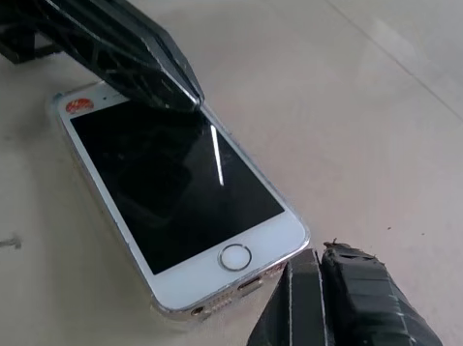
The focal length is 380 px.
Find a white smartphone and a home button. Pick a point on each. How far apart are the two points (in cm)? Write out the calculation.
White smartphone: pixel (204, 224), depth ≈ 13.8 cm
Home button: pixel (234, 258), depth ≈ 13.2 cm
Difference across the image ≈ 1.7 cm
Depth difference = 13.8 - 13.2 = 0.6 cm
Distance = √(difference across the image² + depth difference²) = √(1.7² + 0.6²) = 1.8 cm
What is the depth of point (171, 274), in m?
0.127
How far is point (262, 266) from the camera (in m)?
0.132
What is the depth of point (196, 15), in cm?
22.1
